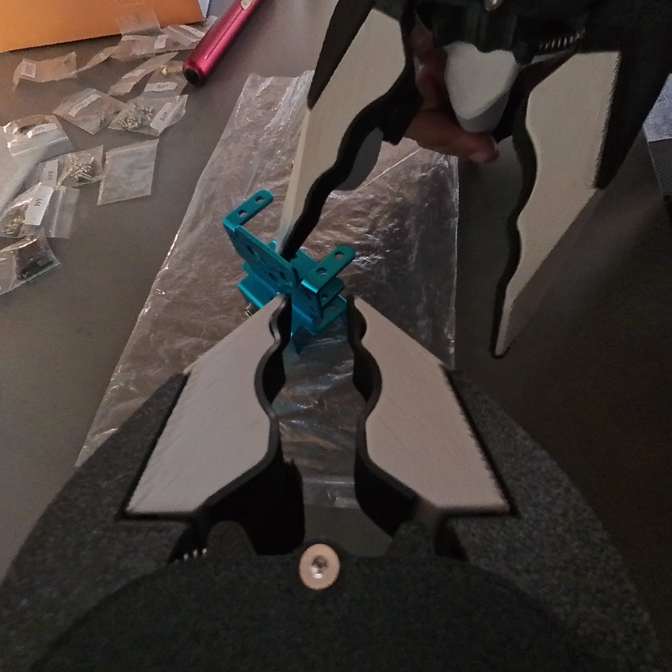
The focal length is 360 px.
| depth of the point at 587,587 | 54 mm |
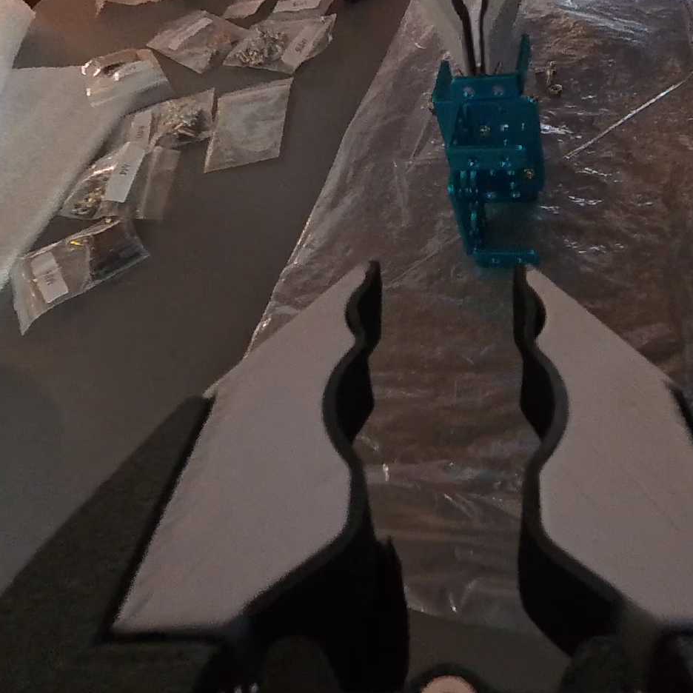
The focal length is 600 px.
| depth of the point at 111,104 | 350 mm |
